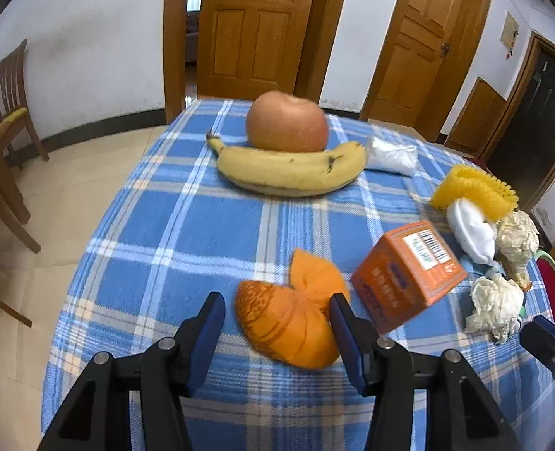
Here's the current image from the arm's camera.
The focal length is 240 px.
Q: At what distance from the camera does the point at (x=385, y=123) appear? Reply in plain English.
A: The camera is 1.846 m from the point at (x=385, y=123).
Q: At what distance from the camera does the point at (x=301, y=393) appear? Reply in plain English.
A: The camera is 0.099 m from the point at (x=301, y=393).
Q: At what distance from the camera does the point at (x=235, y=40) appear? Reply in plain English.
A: The camera is 1.297 m from the point at (x=235, y=40).
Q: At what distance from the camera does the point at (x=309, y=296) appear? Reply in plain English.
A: The camera is 0.118 m from the point at (x=309, y=296).
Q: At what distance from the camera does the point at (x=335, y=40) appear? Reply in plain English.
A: The camera is 1.084 m from the point at (x=335, y=40).
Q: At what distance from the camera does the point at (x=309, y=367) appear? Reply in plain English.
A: The camera is 0.098 m from the point at (x=309, y=367).
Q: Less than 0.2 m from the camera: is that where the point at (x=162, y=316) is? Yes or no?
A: Yes.
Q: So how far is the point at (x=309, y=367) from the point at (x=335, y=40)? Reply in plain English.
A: Straight line: 1.577 m.
